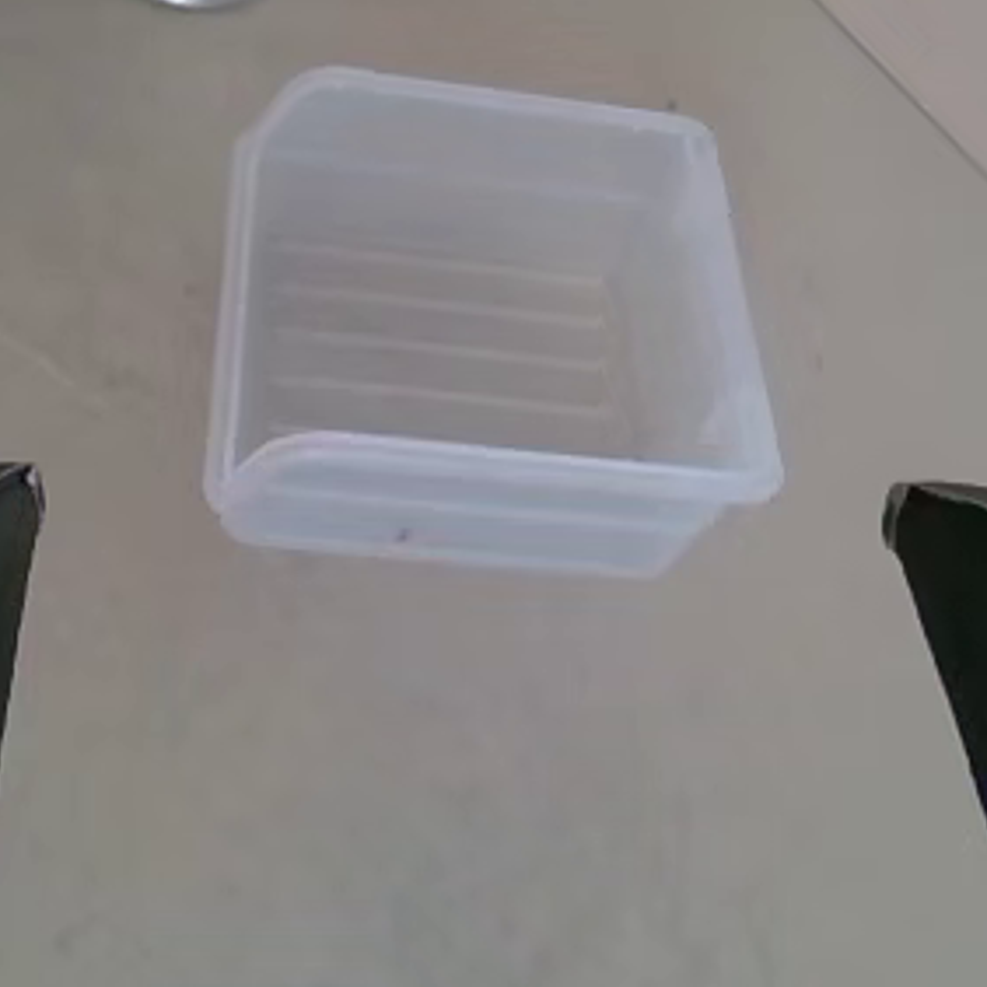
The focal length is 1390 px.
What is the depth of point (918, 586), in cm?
10.0
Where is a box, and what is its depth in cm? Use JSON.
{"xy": [481, 330], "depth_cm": 31.9}
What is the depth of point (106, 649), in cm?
25.8
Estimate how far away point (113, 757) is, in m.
0.246
